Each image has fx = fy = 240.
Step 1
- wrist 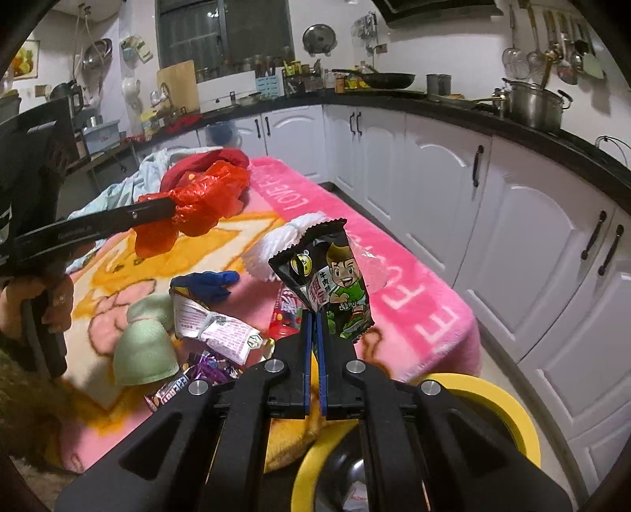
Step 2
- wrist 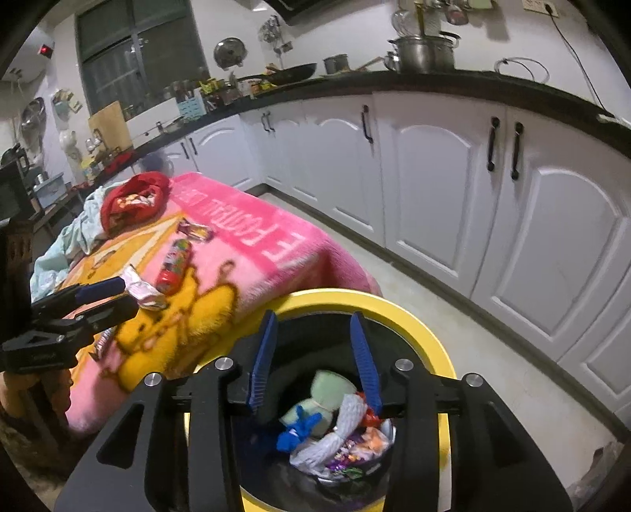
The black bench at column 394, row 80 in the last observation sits forty-seven centimetres from the camera.
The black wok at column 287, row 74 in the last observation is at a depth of one hundred eight centimetres.
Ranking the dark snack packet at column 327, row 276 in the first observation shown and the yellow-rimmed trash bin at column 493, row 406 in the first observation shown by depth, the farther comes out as the yellow-rimmed trash bin.
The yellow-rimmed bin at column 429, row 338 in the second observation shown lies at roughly twenty-one centimetres from the camera.
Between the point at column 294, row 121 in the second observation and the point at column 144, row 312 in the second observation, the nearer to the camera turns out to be the point at column 144, row 312 in the second observation.
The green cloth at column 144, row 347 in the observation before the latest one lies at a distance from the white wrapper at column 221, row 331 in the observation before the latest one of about nine centimetres.
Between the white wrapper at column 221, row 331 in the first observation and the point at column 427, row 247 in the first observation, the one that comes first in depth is the white wrapper at column 221, row 331 in the first observation.
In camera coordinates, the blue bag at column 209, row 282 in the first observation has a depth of twenty-six centimetres.
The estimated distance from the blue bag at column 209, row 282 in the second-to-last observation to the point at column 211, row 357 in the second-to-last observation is nine centimetres.
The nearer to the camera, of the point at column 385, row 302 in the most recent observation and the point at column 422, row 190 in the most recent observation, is the point at column 385, row 302 in the most recent observation.
